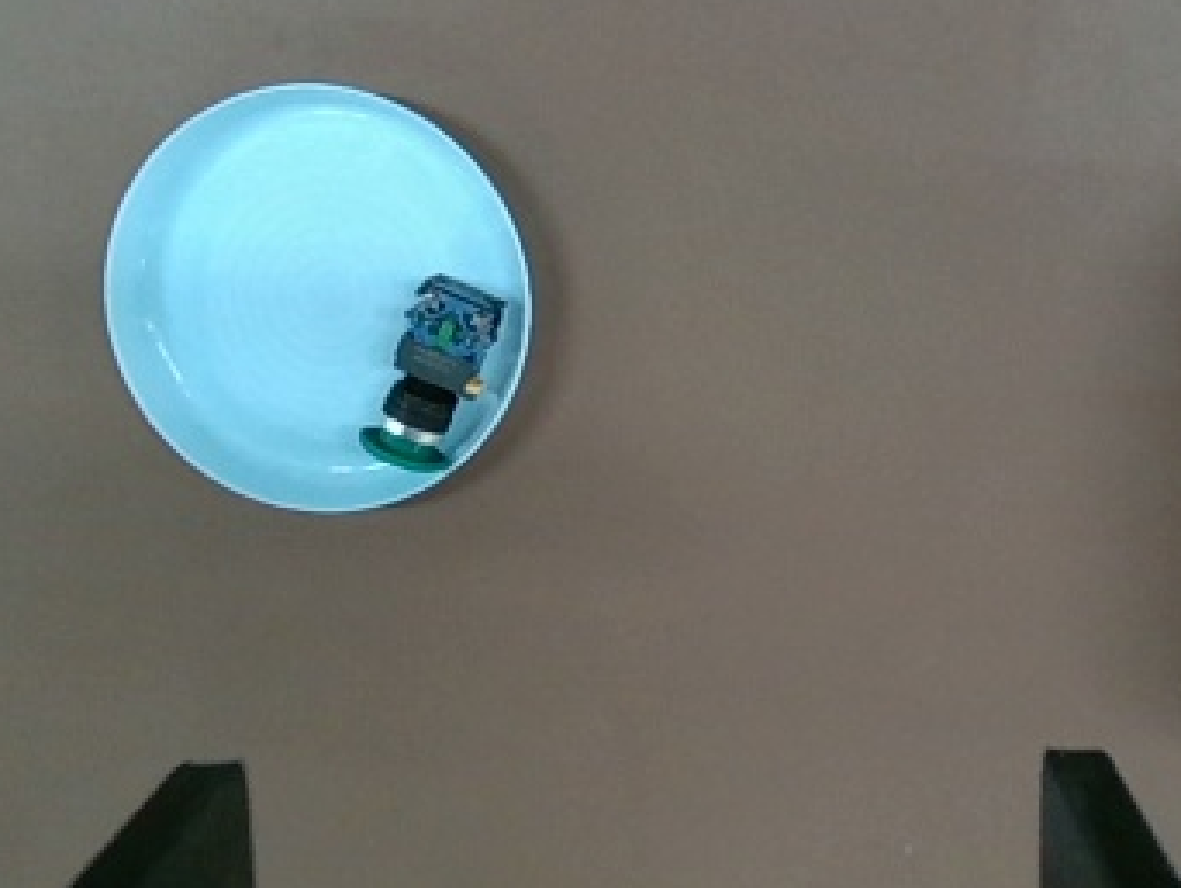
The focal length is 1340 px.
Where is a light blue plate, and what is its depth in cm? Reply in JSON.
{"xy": [288, 222], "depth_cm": 58.0}
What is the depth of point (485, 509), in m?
0.59
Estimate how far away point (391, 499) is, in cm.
57.0
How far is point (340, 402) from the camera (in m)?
0.59
